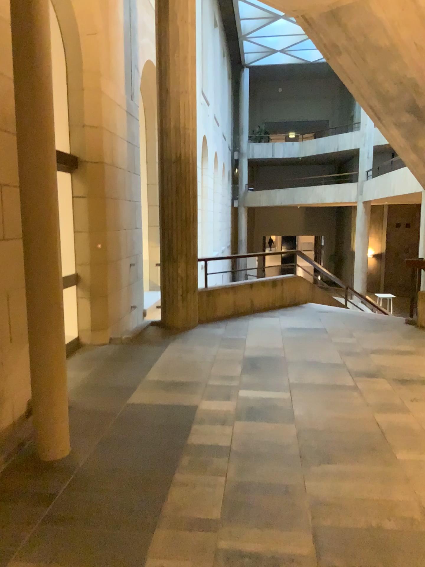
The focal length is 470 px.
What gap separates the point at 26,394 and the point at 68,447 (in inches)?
29.3

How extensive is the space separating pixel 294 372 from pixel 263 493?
2134 mm

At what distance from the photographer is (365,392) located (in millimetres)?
4121

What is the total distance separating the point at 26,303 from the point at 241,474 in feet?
5.55

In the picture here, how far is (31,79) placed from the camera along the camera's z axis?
2768 mm

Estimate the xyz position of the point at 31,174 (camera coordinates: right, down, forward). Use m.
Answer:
(-1.09, -0.62, 2.86)

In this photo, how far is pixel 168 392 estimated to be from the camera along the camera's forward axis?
4.12m

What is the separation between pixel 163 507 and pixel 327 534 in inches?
33.0

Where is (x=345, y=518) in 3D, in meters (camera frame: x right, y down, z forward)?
(0.68, 1.23, 2.41)

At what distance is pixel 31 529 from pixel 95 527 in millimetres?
305

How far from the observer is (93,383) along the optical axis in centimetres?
432

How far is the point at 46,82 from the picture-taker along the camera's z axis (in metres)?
2.74

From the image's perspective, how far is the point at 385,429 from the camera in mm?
3398

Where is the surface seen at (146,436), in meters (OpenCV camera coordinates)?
(-0.46, 1.11, 3.29)

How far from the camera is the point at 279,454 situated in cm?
305

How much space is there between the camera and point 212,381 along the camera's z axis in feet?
14.4

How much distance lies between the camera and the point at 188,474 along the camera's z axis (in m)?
2.80
